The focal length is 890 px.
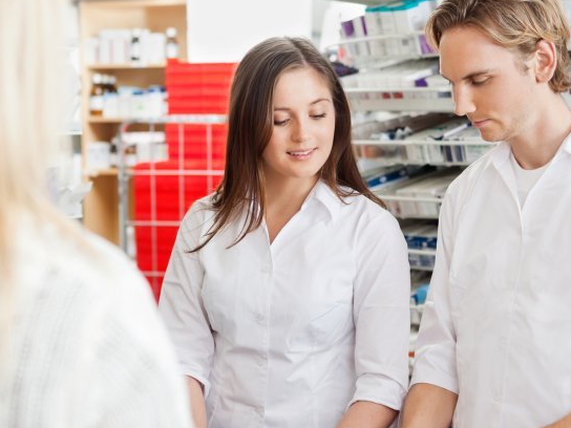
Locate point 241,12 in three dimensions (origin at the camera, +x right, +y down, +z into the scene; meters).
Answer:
(-0.33, -1.52, 6.75)

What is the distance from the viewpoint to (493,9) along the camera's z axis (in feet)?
5.49

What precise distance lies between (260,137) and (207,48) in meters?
5.12

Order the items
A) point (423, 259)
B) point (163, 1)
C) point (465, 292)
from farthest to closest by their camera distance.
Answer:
point (163, 1) → point (423, 259) → point (465, 292)

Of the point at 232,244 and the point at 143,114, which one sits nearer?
the point at 232,244

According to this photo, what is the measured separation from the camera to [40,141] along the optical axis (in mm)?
720

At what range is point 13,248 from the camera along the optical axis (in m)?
0.67

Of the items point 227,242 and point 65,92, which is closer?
point 65,92

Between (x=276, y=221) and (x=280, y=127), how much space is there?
0.22 m

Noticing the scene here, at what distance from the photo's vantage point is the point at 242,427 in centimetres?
186

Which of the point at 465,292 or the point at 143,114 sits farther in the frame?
the point at 143,114

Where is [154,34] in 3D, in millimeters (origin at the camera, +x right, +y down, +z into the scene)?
(-1123, -1547, 7739)

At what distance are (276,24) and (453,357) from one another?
16.9 feet

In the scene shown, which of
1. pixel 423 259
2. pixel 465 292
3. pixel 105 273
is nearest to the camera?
pixel 105 273

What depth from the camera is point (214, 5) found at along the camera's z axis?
6857 mm

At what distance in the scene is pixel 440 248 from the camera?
1.86 meters

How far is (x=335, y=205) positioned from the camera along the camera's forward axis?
1.93 metres

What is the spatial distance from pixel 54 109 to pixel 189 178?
4.09 metres

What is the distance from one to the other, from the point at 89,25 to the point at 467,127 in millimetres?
6139

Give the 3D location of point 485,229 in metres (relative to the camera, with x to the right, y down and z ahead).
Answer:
(0.40, 0.03, 1.77)

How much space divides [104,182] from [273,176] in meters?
6.09

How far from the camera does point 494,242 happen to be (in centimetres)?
173

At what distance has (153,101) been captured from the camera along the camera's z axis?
753 centimetres
